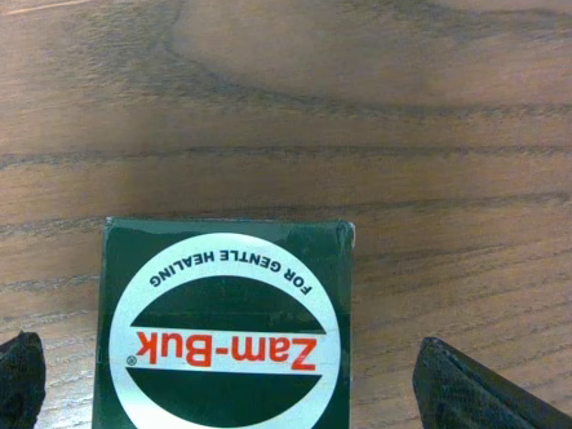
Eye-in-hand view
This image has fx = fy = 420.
**From fingertips to the dark green Zam-Buk box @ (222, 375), what's the distance in centimetres?**
about 0.4 cm

